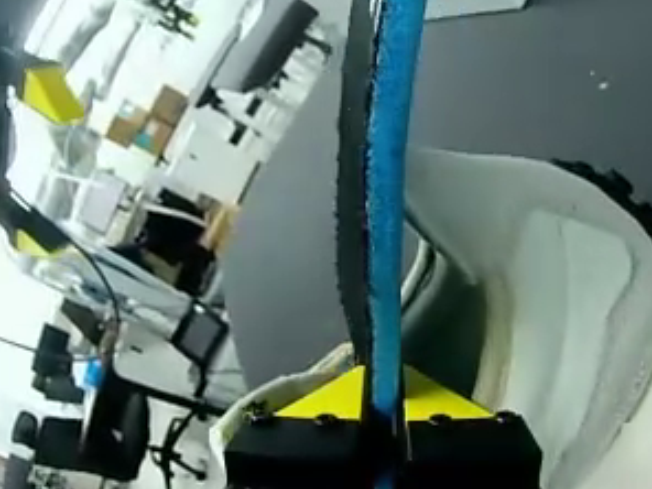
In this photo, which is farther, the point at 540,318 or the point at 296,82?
the point at 296,82

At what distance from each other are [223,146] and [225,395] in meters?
2.256

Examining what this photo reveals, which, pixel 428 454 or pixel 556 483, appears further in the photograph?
pixel 556 483

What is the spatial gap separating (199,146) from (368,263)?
366.8 centimetres

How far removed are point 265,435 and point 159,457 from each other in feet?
9.916

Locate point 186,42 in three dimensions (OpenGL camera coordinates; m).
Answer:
(-1.265, 1.713, -3.675)

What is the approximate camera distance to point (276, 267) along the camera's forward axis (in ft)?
1.608

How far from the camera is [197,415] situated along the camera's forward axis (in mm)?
2655

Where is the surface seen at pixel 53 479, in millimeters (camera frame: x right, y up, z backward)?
(-2655, -2261, -3492)

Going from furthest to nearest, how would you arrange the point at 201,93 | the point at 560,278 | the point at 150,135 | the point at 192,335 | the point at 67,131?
the point at 150,135, the point at 201,93, the point at 192,335, the point at 67,131, the point at 560,278

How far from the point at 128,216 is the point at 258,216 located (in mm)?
3791

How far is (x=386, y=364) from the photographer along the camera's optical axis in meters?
0.092

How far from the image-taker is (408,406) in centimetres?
9.3

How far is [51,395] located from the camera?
11.950ft

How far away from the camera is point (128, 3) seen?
1301 mm

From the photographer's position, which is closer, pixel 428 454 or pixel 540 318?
pixel 428 454

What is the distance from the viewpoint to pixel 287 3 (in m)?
1.416

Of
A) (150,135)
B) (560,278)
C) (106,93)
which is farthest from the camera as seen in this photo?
(150,135)

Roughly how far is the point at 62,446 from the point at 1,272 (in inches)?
98.46

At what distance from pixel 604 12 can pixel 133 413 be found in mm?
2836

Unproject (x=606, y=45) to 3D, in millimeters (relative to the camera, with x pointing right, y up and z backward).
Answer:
(159, 113, -214)

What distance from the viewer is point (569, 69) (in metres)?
0.234

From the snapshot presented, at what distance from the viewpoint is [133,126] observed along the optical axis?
3740 millimetres
